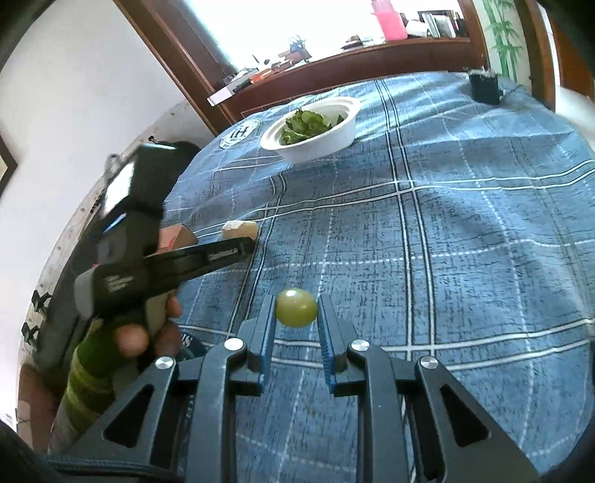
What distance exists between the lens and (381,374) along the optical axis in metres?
0.060

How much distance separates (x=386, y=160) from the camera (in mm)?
230

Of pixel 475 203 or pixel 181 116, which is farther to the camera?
pixel 181 116

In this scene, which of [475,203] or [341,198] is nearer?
[475,203]

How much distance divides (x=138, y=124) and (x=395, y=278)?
1627 millimetres

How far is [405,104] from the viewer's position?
299 millimetres

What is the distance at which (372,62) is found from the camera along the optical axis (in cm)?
49.1

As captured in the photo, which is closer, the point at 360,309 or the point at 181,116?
the point at 360,309

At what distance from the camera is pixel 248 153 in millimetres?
376

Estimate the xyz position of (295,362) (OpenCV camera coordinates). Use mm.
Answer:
(1, 83, 147)

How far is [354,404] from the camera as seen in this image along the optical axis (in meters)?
0.112

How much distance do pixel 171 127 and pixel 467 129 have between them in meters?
1.620

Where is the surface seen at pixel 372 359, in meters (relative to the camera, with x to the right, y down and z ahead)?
(0.027, 0.039, 0.068)

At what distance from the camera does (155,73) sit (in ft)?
3.326

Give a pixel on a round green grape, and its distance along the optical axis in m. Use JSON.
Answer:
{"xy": [296, 307], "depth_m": 0.110}

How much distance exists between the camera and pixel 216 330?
0.198 meters

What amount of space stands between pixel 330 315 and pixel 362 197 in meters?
0.152

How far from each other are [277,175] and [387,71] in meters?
0.557
